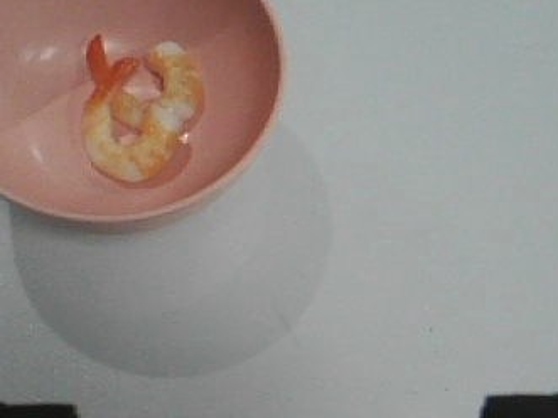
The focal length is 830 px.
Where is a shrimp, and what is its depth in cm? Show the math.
Location: (132, 162)
Opposite edges: (86, 107), (198, 111)
Size in the image = √((198 - 86)² + (111 - 107)²) = 112 px
Actual size ≈ 4.8 cm
Depth = focal length × actual size / size in the image = 830 × 4.8 / 112 = 35.6 cm
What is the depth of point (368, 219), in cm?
36.7
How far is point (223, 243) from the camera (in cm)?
35.8
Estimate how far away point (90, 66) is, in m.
0.365
